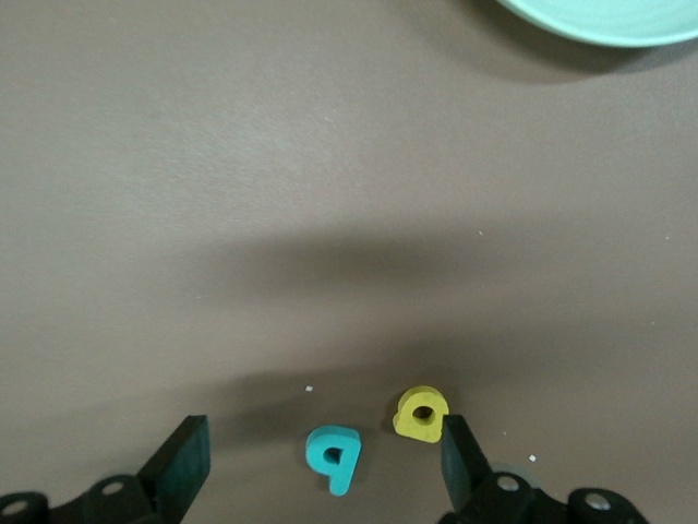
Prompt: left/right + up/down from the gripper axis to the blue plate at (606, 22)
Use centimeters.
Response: 12.4 cm to the right, then 16.8 cm up

